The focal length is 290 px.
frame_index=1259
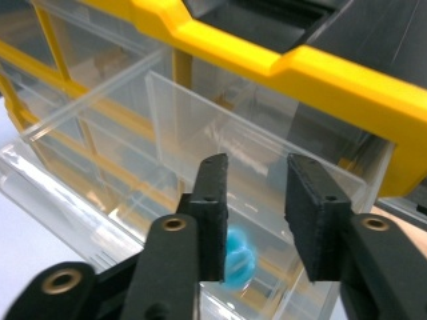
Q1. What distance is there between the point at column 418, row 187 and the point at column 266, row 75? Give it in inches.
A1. 59.2

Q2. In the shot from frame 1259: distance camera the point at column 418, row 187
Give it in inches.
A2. 50.7

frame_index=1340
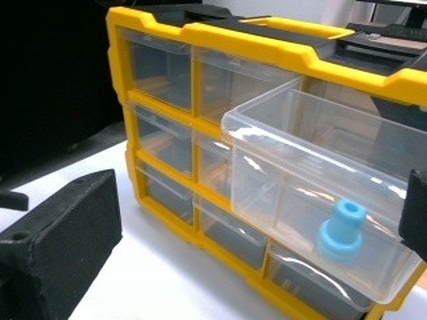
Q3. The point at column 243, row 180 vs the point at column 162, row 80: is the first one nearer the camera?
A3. Yep

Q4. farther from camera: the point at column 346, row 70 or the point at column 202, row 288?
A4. point at column 202, row 288

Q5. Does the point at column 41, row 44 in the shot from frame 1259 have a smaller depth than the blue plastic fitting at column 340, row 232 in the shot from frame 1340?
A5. Nope

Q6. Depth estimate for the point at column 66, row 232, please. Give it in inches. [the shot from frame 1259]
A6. 3.0

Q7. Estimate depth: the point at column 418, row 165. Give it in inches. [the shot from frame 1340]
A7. 6.6

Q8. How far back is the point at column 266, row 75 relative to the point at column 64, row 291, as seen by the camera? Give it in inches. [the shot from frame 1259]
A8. 2.8

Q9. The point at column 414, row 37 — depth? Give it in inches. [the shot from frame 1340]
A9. 49.1

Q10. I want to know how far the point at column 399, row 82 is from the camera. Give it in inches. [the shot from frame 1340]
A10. 6.8

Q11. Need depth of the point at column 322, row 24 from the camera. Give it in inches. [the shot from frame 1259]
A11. 5.6

